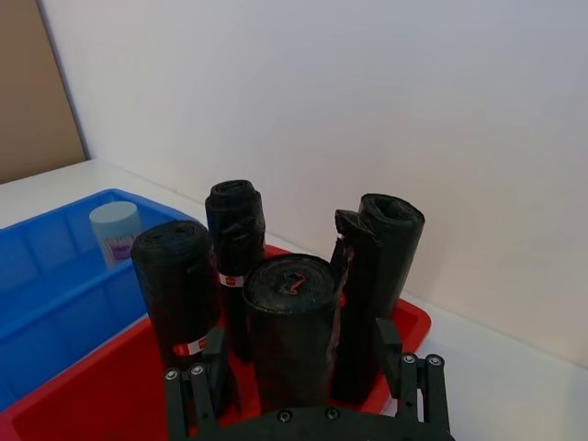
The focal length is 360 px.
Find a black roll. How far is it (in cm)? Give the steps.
Location: (290, 293)
Opposite edges: (250, 336), (338, 325)
Span in the image = sqrt((338 - 250)^2 + (336 - 325)^2) = 89 px
Physical span ≈ 4.2 cm
Depth = focal length * physical span / span in the image = 360 * 4.2 / 89 = 17.0 cm
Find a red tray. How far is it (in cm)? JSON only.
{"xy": [107, 397], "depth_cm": 25.8}
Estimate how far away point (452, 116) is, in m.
0.298
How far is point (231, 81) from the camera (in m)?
0.442
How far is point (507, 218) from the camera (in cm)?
30.7
